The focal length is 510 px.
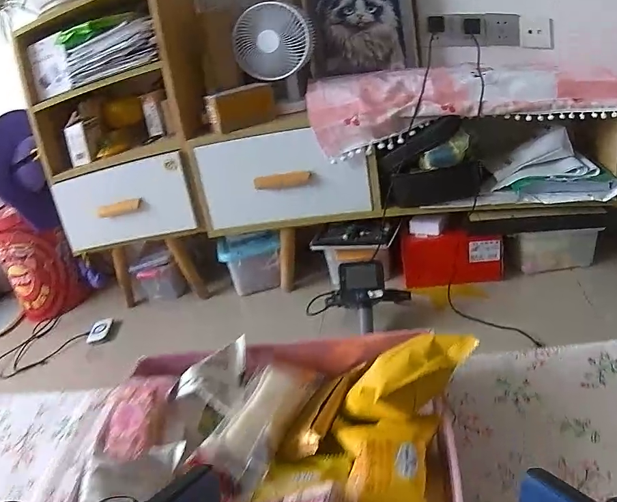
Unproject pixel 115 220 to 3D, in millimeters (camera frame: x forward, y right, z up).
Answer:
(1152, -461, 87)

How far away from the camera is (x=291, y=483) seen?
0.282 m

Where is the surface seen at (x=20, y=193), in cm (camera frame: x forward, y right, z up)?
(119.0, -76.2, 18.5)

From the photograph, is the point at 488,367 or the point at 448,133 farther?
the point at 448,133

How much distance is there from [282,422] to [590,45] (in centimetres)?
121.9

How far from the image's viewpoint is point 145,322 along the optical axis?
1228 mm

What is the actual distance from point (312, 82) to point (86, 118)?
0.547 m

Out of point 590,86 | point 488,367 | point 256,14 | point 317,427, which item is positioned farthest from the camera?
point 256,14

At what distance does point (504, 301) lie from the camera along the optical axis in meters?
1.030

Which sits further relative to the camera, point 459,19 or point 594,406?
point 459,19

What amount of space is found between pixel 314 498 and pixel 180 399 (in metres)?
0.149

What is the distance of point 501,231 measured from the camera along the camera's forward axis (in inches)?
41.62

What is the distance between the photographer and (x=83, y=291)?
54.87 inches

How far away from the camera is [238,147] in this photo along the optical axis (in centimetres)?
104.6

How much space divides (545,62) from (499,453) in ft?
3.692

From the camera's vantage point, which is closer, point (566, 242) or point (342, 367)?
point (342, 367)

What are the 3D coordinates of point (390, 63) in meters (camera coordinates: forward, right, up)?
(1.174, 0.184, 0.463)

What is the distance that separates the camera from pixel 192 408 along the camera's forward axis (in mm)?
349

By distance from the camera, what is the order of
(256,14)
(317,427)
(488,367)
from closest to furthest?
(317,427)
(488,367)
(256,14)

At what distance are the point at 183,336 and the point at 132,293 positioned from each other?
25.9 cm

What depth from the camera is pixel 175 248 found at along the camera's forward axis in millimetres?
1205

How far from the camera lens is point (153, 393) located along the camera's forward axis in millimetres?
349

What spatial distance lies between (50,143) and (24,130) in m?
0.151
